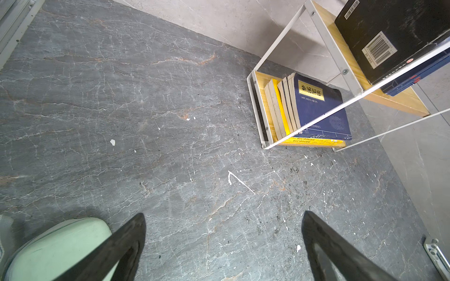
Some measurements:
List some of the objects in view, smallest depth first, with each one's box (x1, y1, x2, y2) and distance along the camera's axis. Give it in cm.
1. light green cushion: [5, 218, 111, 281], 14.9 cm
2. metal shelf rack: [247, 0, 450, 152], 26.5 cm
3. yellow book: [265, 83, 283, 139], 35.5 cm
4. dark blue book: [289, 73, 352, 140], 36.7 cm

